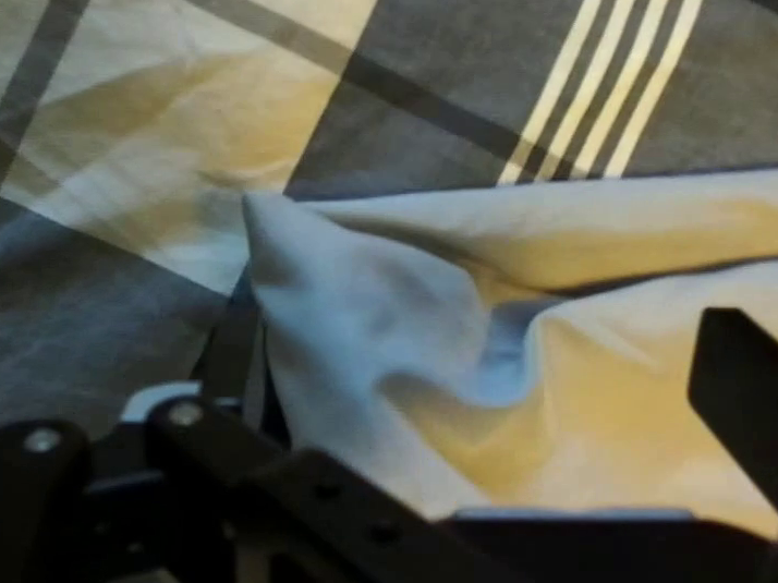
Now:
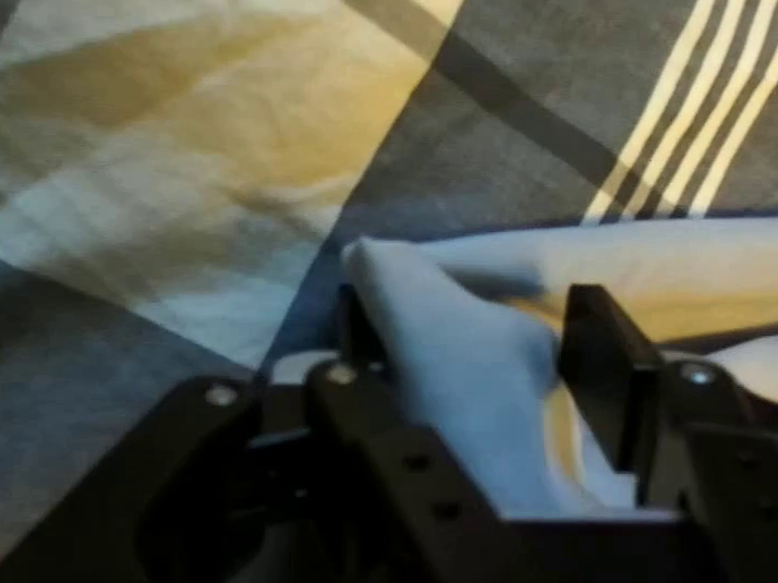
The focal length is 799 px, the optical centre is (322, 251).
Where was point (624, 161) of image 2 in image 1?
[528, 138]
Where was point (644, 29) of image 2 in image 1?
[531, 36]
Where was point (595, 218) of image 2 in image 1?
[507, 183]
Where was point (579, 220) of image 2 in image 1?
[491, 185]
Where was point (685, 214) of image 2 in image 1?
[600, 177]
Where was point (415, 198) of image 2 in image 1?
[343, 174]
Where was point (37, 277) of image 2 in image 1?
[80, 233]
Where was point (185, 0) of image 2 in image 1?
[161, 51]
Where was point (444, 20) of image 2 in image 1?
[348, 46]
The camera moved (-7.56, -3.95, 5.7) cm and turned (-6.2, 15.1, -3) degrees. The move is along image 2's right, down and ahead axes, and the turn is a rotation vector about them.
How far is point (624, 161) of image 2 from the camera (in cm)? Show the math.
In image 1: (528, 138)
Lens distortion: small
Corrected for the turn = (528, 138) rotated by (6.2, -15.1, 3) degrees = (323, 58)
Disparity in x = 323 - 624 = -301 px
Pixels from centre = 323 - 322 = 1 px
Depth = (focal length · move right - pixels from centre · move ahead) / disparity = (799 · (-7.56) - 1 · 5.7) / (-301) = (-6040.44 - 5.7) / (-301) = -6046.14 / (-301) = 20.1 cm
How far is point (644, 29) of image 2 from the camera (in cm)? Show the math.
In image 1: (531, 36)
Lens distortion: small
Corrected for the turn = (531, 36) rotated by (6.2, -15.1, 3) degrees = (332, -45)
Disparity in x = 332 - 644 = -312 px
Pixels from centre = 332 - 322 = 10 px
Depth = (focal length · move right - pixels from centre · move ahead) / disparity = (799 · (-7.56) - 10 · 5.7) / (-312) = (-6040.44 - 57) / (-312) = -6097.44 / (-312) = 19.5 cm
